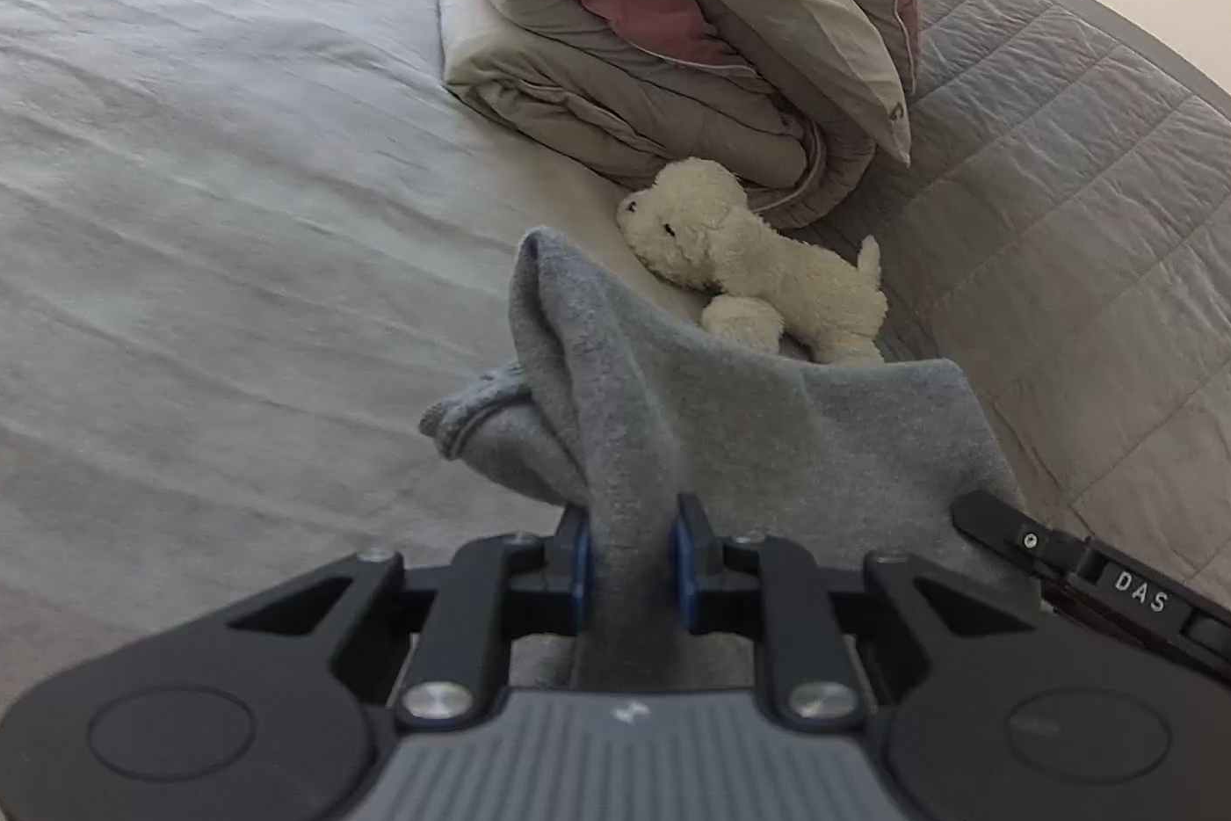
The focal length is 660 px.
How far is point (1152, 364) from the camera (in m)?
0.518
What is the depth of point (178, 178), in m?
0.285
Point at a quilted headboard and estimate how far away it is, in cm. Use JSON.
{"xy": [1120, 226], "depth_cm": 59.4}
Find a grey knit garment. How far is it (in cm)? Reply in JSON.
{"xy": [690, 411], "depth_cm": 17.5}
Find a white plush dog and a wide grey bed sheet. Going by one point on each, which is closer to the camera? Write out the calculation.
White plush dog: pixel (751, 261), depth ≈ 57.0 cm
Wide grey bed sheet: pixel (155, 156), depth ≈ 28.0 cm
Compare the depths: 28.0 < 57.0
Answer: wide grey bed sheet
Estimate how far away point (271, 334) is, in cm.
27.3
